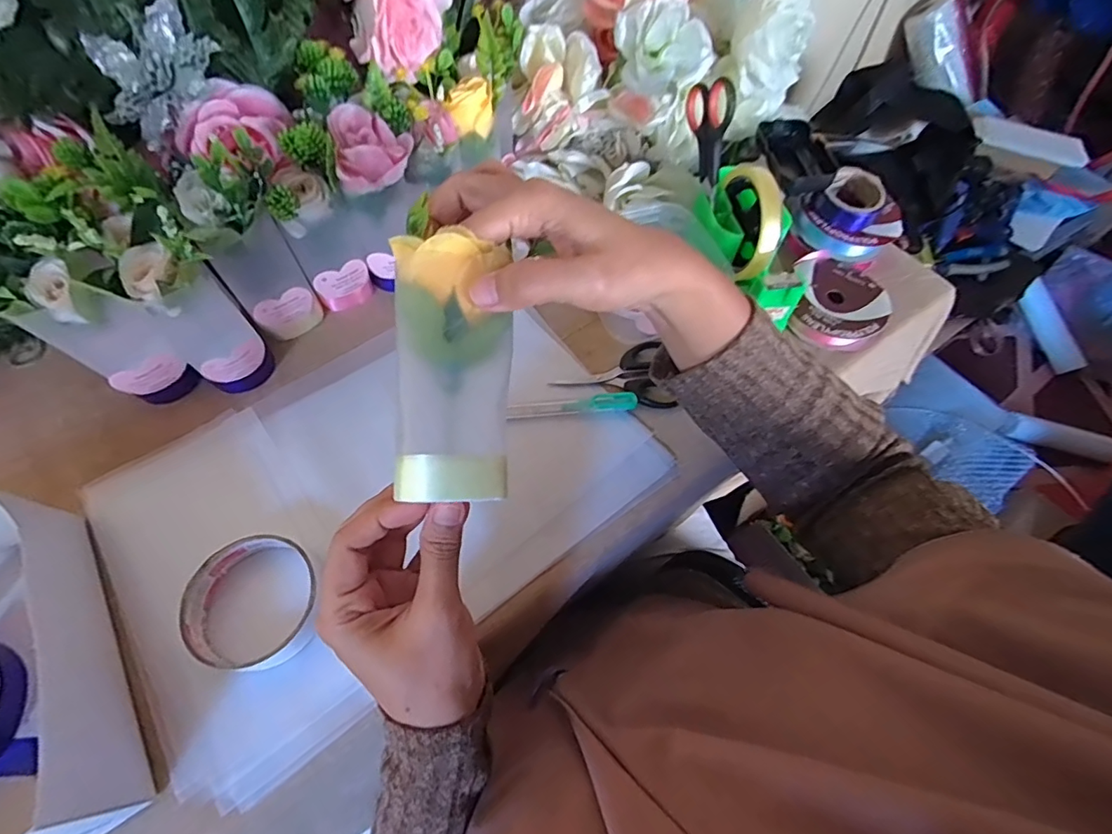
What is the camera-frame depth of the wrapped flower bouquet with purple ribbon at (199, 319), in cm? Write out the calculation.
Edge pixels: (173, 269), (263, 383)
Physical size across the line of sight ≈ 10.6 cm
Size in the image = √((263 − 173)² + (383 − 269)²) = 145 px
Focal length ≈ 510 px
Depth = focal length × physical size ÷ size in the image = 510 × 10.6 ÷ 145 = 37.3 cm
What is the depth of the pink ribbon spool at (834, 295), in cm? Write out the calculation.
Edge pixels: (794, 312), (892, 311)
Physical size across the line of sight ≈ 9.2 cm
Size in the image = √((892 − 794)² + (312 − 311)²) = 98 px
Depth = focal length × physical size ÷ size in the image = 510 × 9.2 ÷ 98 = 47.9 cm
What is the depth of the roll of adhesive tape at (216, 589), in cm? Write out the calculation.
Edge pixels: (180, 601), (315, 601)
Physical size across the line of sight ≈ 8.6 cm
Size in the image = 315 − 180 = 135 px
Depth = focal length × physical size ÷ size in the image = 510 × 8.6 ÷ 135 = 32.5 cm
